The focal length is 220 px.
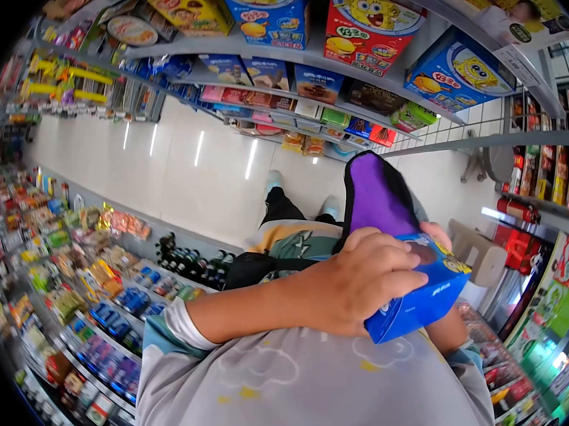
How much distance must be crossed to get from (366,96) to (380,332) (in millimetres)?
415

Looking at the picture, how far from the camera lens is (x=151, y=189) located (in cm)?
164.4

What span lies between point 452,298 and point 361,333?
0.376 feet

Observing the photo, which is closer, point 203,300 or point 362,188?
point 362,188

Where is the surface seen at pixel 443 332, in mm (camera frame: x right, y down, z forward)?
(255, 199, 244)

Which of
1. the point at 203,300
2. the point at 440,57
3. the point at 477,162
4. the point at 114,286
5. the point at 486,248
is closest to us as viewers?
the point at 440,57

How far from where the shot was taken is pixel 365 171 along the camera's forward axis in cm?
23.3

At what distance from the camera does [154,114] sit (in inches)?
52.49

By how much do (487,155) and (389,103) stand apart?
1250mm

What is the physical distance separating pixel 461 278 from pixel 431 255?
0.04 metres

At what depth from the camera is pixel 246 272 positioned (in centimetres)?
41.9

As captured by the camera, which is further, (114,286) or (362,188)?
(114,286)

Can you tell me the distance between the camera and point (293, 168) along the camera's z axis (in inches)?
52.63

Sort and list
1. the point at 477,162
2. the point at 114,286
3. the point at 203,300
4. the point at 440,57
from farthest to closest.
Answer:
1. the point at 477,162
2. the point at 114,286
3. the point at 203,300
4. the point at 440,57

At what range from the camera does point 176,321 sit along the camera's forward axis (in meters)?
0.25

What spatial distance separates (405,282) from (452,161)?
71.06 inches

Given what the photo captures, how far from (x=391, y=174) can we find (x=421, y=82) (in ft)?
0.46

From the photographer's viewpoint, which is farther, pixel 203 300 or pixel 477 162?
pixel 477 162

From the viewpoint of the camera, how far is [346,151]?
1153mm

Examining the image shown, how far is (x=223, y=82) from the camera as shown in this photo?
0.45 m

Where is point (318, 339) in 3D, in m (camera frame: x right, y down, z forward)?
(0.036, 0.147, 0.219)

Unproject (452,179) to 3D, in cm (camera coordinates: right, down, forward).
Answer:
(141.9, -29.4, 143.0)

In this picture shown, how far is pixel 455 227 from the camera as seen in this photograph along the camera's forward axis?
57.09 inches
